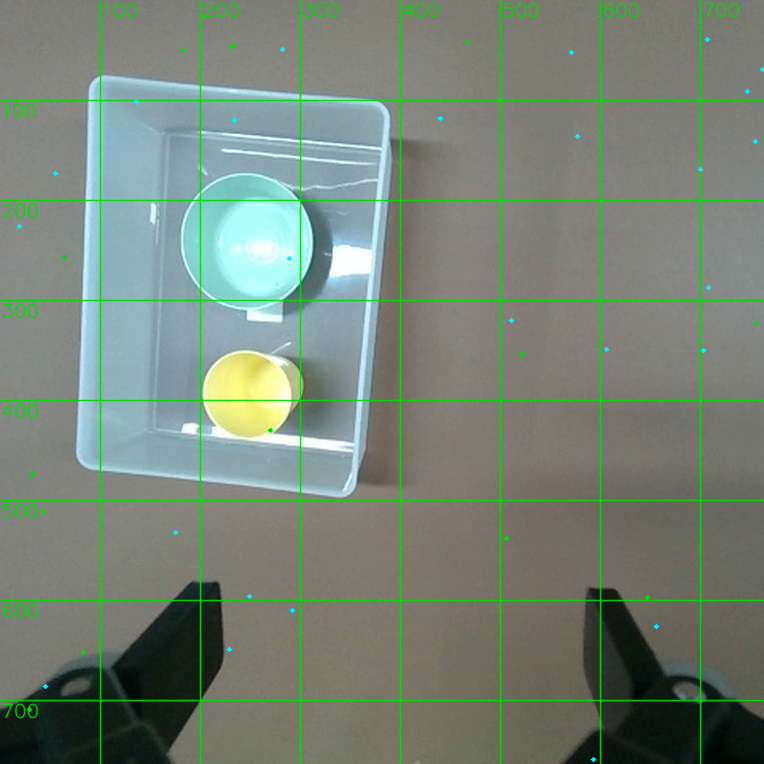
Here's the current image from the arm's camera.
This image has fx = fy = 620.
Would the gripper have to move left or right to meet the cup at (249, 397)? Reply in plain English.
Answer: In the photo, the cup at (249, 397) is found to the left of the gripper.
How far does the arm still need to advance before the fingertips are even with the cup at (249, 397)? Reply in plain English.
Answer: Counting only the direction the gripper points, the cup at (249, 397) is ahead of the jaw tips by 41.2 cm.
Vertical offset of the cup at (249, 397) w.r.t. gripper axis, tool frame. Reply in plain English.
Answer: Seen from the wrist camera, the cup at (249, 397) sits off the gripper axis vertically, at 1.8 cm up.
